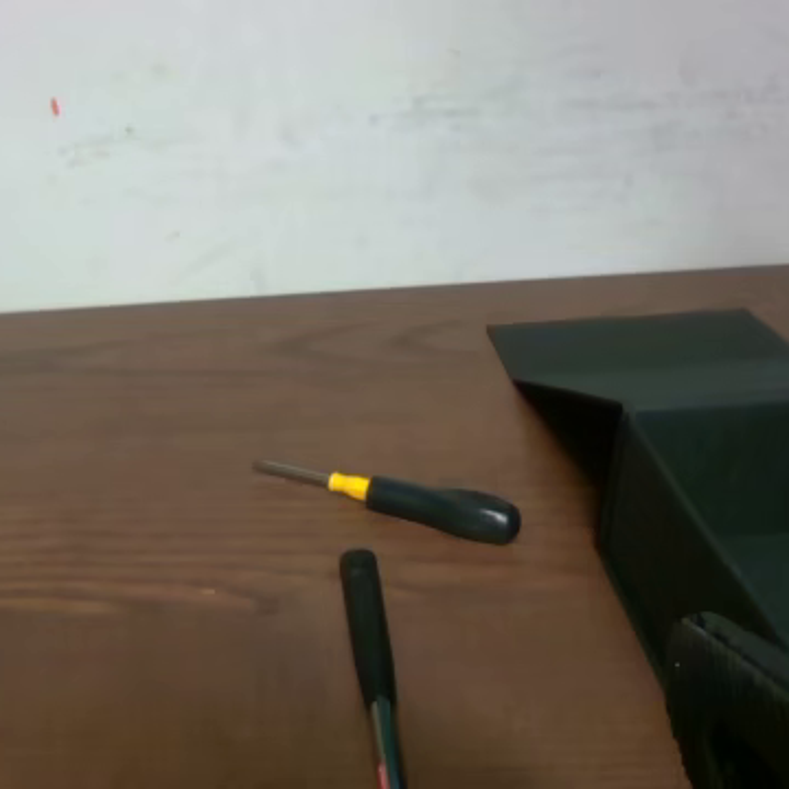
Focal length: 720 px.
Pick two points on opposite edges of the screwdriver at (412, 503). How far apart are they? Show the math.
Actual size: about 13.9 cm
Opposite edges: (270, 475), (518, 524)
Apparent size = sqrt((518 - 270)^2 + (524 - 475)^2) = 253 px
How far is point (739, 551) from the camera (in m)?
0.330
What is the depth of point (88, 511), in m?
0.386
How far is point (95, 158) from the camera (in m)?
0.560
